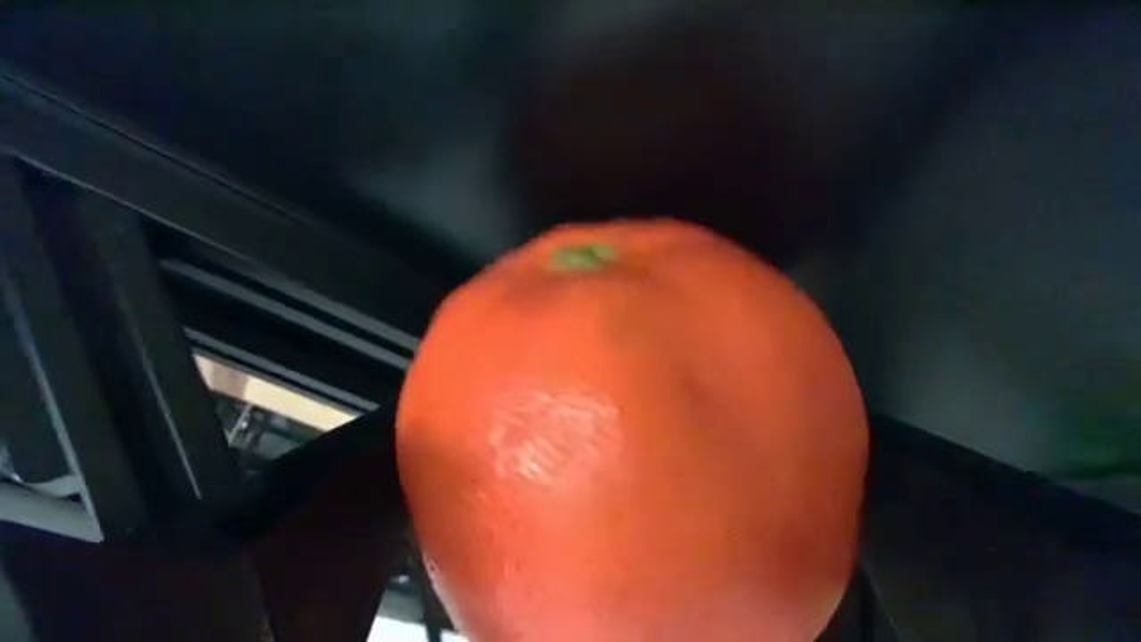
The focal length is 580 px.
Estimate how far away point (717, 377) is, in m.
0.070
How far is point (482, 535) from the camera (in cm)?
7.2
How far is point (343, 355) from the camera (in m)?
0.145
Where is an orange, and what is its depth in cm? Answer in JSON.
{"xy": [632, 425], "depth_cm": 6.6}
